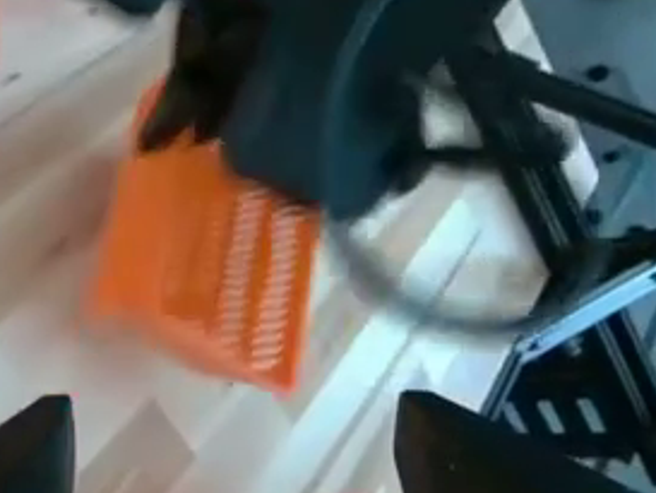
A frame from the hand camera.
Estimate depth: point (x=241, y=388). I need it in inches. Around 18.9in
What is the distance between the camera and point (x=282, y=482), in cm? Around 49.2cm
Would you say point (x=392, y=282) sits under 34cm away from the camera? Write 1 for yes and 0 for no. 0
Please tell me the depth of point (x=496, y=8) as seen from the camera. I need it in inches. Around 8.3in
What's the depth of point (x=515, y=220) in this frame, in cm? Around 80.1cm
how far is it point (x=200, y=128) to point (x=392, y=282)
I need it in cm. Around 31.7cm
